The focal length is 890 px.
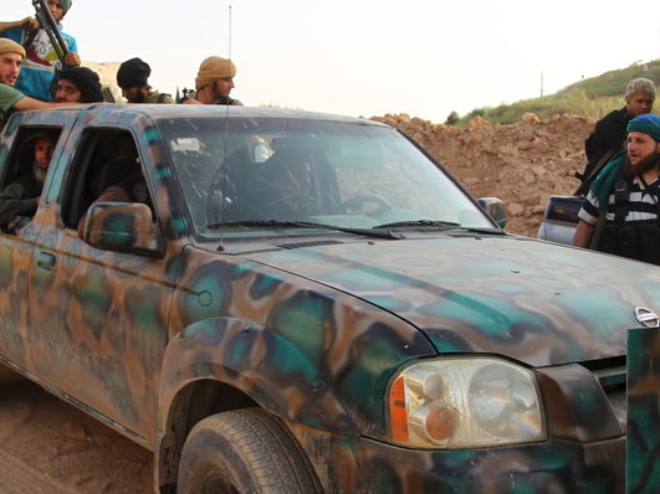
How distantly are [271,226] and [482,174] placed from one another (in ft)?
39.2

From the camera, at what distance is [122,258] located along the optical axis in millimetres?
3566

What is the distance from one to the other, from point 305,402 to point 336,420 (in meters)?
0.12

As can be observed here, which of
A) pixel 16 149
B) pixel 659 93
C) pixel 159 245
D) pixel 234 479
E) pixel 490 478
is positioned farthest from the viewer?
pixel 659 93

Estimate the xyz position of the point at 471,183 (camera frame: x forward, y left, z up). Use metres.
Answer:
(14.83, -2.36, 1.07)

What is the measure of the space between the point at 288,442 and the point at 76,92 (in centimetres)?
395

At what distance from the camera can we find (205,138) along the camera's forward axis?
12.3 ft

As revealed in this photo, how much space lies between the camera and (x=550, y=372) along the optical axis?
7.84ft

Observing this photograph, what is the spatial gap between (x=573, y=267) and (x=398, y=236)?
699 millimetres

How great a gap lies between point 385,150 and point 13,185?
210 centimetres

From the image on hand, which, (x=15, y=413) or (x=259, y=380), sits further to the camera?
(x=15, y=413)

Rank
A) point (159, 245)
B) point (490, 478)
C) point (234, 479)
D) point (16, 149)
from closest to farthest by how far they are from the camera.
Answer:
1. point (490, 478)
2. point (234, 479)
3. point (159, 245)
4. point (16, 149)

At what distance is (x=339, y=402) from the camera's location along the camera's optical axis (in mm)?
2418

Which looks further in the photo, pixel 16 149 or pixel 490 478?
pixel 16 149

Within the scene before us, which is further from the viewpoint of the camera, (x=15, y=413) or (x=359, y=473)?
(x=15, y=413)

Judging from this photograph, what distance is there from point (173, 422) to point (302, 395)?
83cm

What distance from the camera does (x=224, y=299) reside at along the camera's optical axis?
9.65ft

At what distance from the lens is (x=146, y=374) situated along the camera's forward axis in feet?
10.9

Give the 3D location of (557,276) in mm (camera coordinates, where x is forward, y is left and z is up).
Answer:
(3004, -764, -98)

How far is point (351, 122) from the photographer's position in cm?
437

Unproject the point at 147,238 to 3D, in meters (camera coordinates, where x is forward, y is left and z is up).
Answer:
(3.34, 0.69, 0.03)

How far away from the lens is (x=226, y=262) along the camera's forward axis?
3.05 metres

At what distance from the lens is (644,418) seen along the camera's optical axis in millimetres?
2270
